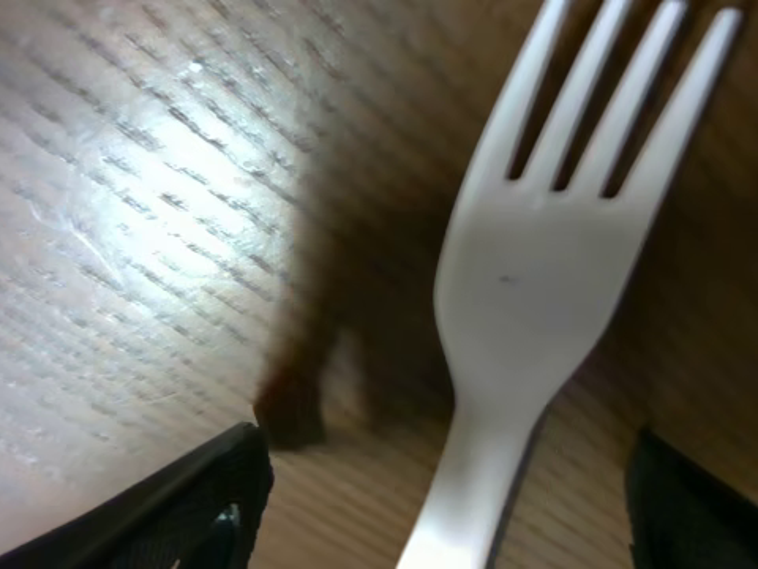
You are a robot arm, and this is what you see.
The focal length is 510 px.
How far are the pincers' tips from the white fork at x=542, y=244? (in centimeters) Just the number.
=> 4.8
